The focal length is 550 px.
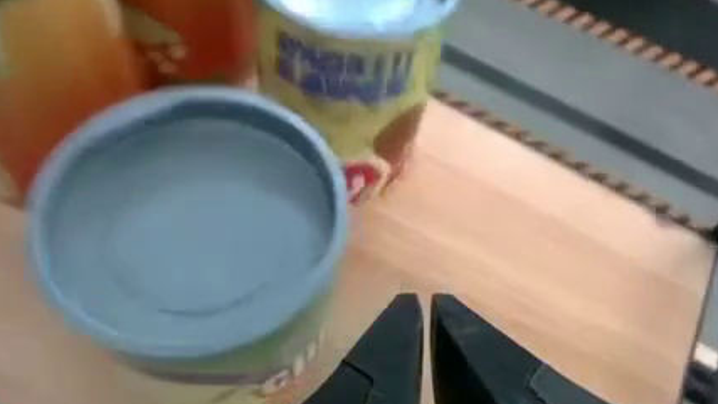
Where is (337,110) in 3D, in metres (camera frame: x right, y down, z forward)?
(-0.007, -0.028, 0.174)

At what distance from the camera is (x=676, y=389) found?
0.624 feet

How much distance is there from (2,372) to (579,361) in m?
0.197

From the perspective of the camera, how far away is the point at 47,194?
0.376 ft

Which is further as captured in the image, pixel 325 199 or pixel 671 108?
pixel 671 108

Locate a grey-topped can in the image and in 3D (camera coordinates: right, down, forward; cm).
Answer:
[194,243], at (-3.6, 0.9, 12.0)

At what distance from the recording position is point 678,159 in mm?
1576

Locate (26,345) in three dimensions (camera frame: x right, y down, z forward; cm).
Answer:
(-11.0, 4.8, 18.3)

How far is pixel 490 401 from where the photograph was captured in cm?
6.4

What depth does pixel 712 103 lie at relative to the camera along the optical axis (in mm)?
1716

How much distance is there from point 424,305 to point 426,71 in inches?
3.30

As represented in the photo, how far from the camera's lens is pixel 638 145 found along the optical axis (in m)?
1.591

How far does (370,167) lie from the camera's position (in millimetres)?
202

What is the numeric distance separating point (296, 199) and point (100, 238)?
0.042 m

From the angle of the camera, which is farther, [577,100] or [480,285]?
[577,100]

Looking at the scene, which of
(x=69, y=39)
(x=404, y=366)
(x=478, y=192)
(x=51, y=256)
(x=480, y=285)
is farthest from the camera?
(x=478, y=192)

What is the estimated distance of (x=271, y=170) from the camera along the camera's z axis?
0.429 ft
